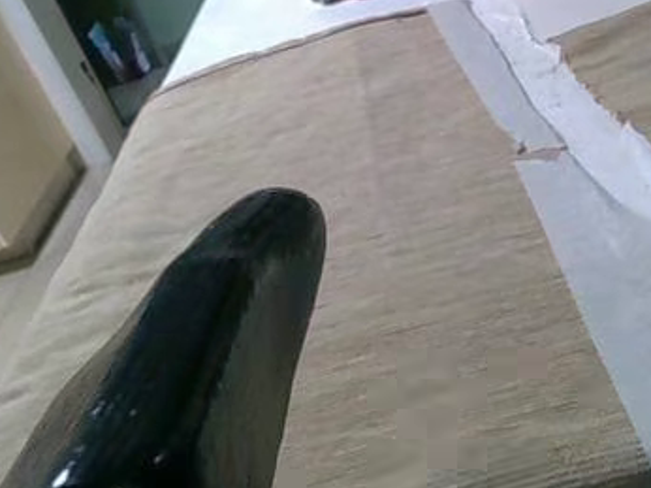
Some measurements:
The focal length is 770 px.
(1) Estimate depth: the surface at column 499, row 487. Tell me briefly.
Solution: I'd estimate 0.155 metres.
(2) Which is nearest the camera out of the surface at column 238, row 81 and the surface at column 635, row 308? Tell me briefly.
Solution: The nearer one is the surface at column 635, row 308.
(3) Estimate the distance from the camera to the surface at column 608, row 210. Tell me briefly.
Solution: The depth is 0.212 metres.
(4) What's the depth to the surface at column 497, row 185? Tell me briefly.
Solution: I'd say 0.241 metres.
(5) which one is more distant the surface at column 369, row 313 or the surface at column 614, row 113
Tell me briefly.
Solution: That's the surface at column 614, row 113.
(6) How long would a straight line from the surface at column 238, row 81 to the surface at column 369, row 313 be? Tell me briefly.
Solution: The distance is about 0.219 metres.
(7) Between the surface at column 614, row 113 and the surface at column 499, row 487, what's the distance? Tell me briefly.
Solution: It comes to 0.151 metres.
